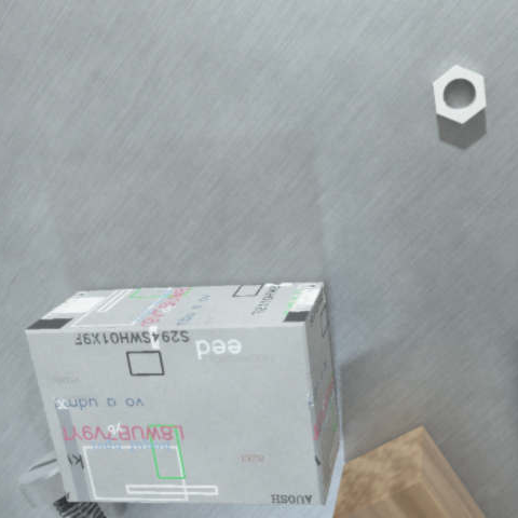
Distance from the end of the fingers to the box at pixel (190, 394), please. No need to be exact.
Roughly 76 mm.
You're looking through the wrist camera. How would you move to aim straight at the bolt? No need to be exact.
Move 75 mm to the left and 88 mm down.
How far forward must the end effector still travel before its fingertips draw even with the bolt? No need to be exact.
About 73 mm.
